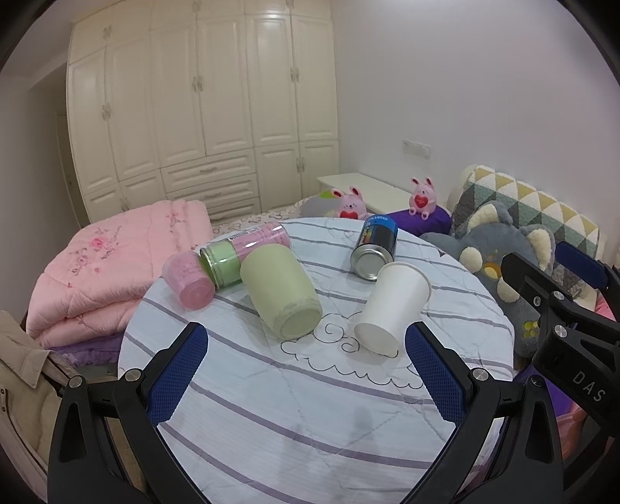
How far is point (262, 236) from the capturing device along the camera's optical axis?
35.3 centimetres

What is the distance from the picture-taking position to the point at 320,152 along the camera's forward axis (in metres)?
2.02

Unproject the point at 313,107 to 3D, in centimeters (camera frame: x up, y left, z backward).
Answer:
(127.9, -7.5, -177.7)

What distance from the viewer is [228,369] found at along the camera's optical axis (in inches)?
8.89

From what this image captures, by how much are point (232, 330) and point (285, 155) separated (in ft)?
6.22

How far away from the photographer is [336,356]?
0.24 m

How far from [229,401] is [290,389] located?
61 mm

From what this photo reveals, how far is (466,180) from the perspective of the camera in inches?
32.37

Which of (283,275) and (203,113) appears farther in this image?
(203,113)

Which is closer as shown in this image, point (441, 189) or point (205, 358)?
point (205, 358)

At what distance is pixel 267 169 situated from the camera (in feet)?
6.27

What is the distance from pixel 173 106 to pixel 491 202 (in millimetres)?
2043

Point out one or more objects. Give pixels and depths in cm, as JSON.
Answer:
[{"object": "round striped table", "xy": [291, 407], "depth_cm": 18.9}, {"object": "white paper cup", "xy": [391, 306], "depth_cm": 22.2}, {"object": "pink cup", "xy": [190, 279], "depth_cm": 28.6}, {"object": "folded pink quilt", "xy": [105, 264], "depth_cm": 69.1}, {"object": "pale green cup", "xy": [281, 297], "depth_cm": 24.5}, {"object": "dark can", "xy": [375, 248], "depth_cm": 31.8}]

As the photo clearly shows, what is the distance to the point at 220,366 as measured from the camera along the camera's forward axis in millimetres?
228

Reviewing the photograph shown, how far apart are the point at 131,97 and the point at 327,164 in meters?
1.83

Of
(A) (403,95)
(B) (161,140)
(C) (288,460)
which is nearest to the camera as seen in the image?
(C) (288,460)

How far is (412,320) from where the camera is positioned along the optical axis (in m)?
0.23

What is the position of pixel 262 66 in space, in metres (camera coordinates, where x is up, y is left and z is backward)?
(1.502, 0.339, -1.438)
